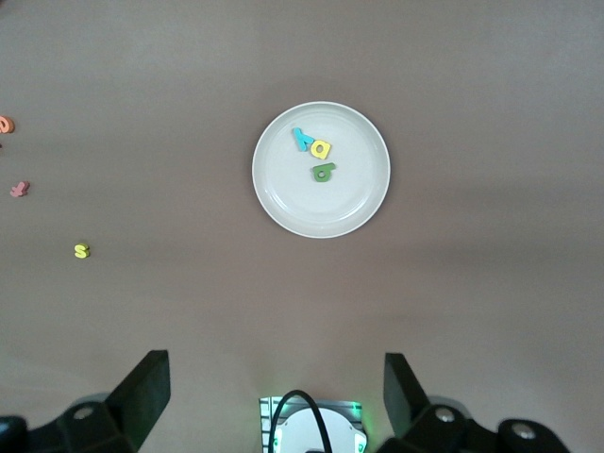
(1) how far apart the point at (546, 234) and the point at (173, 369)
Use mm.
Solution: roughly 693 mm
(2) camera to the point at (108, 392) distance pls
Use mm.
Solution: roughly 732 mm
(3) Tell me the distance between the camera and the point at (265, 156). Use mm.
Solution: roughly 534 mm
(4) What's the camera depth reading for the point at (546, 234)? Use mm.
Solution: roughly 555 mm
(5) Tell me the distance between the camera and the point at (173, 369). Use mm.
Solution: roughly 700 mm
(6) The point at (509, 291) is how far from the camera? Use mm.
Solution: roughly 591 mm
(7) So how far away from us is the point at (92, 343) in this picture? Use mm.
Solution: roughly 694 mm
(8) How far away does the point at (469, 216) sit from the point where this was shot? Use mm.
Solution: roughly 555 mm
